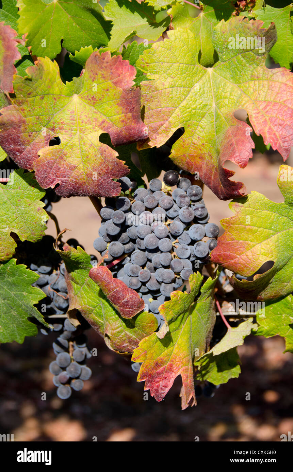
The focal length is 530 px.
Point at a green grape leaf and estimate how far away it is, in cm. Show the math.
Location: (178, 341)
Edge pixels: (156, 399), (202, 276)
Apparent size = sqrt((202 - 156)**2 + (399 - 276)**2) = 131 px
True size ~ 10.8 cm
Distance = focal length * true size / apparent size = 530 * 10.8 / 131 = 43.7 cm
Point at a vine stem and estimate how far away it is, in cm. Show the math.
Location: (221, 313)
Edge pixels: (214, 295), (229, 329)
Apparent size = sqrt((229 - 214)**2 + (329 - 295)**2) = 37 px
True size ~ 3.3 cm
Distance = focal length * true size / apparent size = 530 * 3.3 / 37 = 47.3 cm
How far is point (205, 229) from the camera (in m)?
0.441
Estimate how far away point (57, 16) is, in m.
0.408
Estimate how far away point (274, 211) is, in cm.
42.2
